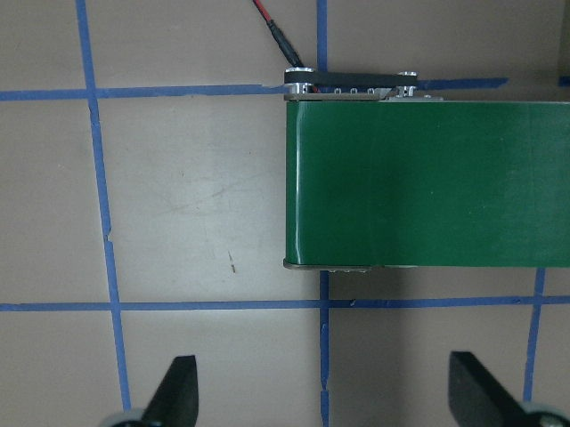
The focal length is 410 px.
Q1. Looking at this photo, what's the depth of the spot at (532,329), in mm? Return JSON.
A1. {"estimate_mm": 473}

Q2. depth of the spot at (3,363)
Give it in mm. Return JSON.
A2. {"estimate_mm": 497}

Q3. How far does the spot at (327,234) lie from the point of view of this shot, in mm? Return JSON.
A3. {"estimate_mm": 377}

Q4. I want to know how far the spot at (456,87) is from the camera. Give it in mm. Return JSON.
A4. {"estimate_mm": 418}

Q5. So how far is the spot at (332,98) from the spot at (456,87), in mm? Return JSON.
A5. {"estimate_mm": 151}

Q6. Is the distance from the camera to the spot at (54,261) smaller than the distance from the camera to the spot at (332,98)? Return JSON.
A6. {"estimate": false}

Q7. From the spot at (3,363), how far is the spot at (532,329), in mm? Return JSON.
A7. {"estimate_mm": 627}

